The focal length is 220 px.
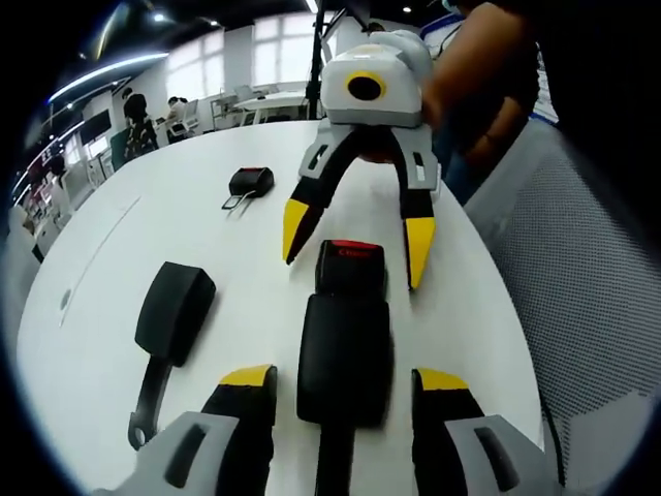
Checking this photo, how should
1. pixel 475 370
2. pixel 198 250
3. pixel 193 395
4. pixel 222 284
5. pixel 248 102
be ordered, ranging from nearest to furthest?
pixel 193 395, pixel 475 370, pixel 222 284, pixel 198 250, pixel 248 102

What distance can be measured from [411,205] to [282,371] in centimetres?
14.1

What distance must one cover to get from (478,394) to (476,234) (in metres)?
0.19

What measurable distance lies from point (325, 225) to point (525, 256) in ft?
0.74

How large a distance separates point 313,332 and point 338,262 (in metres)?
0.05

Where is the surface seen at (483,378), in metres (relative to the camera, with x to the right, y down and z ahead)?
(0.103, 0.082, 0.120)

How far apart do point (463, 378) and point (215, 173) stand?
434mm

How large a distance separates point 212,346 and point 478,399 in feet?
0.63

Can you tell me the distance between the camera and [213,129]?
300.5 centimetres

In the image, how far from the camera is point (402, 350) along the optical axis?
5.40 inches

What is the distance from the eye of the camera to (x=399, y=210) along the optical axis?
244 millimetres

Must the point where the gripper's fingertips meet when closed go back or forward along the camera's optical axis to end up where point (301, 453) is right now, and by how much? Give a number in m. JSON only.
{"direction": "back", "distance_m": 0.026}

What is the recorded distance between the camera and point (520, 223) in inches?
7.52

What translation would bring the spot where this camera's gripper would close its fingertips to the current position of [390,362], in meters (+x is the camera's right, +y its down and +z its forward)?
(0.028, 0.004, 0.016)

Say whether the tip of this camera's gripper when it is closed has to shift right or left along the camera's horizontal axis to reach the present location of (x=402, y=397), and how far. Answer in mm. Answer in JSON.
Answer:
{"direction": "right", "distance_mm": 34}

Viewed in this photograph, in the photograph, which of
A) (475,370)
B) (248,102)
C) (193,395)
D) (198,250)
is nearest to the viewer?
(193,395)

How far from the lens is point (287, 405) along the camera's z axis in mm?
110

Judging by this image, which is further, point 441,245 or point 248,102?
point 248,102

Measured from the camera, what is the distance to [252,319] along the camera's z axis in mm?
146

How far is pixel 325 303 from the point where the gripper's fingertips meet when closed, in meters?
0.04

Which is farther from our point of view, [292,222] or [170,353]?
[292,222]

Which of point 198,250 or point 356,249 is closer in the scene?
point 356,249

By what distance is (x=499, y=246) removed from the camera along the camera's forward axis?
0.730ft

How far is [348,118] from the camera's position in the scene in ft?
0.50

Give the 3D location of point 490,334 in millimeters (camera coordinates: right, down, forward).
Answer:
(121, 56, 144)

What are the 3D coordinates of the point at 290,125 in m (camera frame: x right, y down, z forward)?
(-0.149, -0.407, 0.526)

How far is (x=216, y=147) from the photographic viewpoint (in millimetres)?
422
